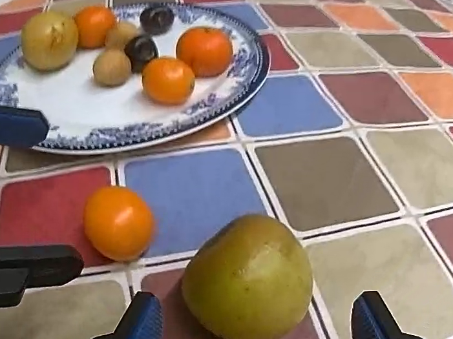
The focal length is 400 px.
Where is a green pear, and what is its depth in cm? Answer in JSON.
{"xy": [249, 279], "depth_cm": 13.1}
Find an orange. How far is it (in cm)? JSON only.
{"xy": [115, 217], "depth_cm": 16.2}
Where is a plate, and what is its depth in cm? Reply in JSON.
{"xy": [90, 119], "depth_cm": 23.9}
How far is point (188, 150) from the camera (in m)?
0.23
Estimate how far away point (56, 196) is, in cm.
19.9
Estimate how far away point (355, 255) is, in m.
0.19
